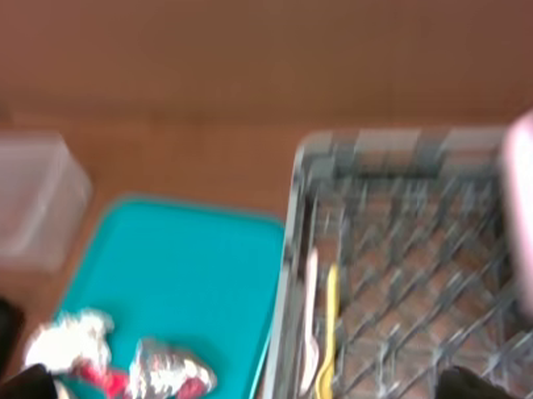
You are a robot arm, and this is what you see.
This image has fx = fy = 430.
Input: What's the horizontal offset of the pale yellow spoon near (323, 393) from the tool tip in this view? Give it in centimetres. Reply in plain English.
Output: Seen from the wrist camera, the pale yellow spoon near (323, 393) is offset from the fingertips by 8.1cm to the right.
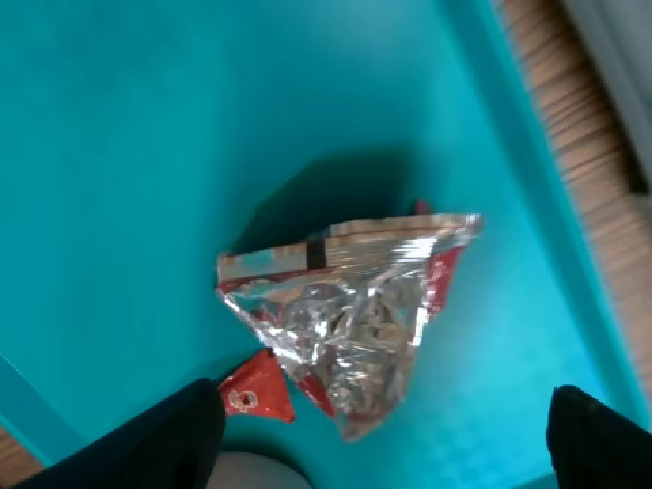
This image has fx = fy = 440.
Input: What's the horizontal offset of the red wrapper near (254, 391) from the tool tip in this view? Give it in centimetres. Reply in plain English.
Output: Seen from the wrist camera, the red wrapper near (254, 391) is offset from the fingertips by 6.6cm to the left.
